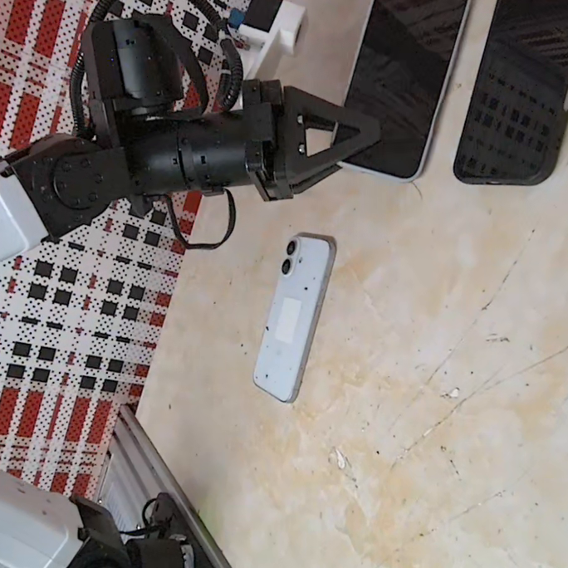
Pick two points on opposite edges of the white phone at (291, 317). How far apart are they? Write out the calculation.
Actual span ≈ 14.8 cm
Edges: (272, 395), (313, 235)
Span in the image = √((313 - 272)² + (395 - 235)²) = 165 px
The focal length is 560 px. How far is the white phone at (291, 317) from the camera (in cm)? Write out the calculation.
Distance = focal length · actual span / span in the image = 560 · 14.8 / 165 = 50.2 cm
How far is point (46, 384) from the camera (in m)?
0.801
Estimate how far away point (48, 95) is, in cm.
71.4
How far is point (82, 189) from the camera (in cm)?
40.7
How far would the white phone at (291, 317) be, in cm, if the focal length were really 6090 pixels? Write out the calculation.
Distance = focal length · actual span / span in the image = 6090 · 14.8 / 165 = 546.3 cm
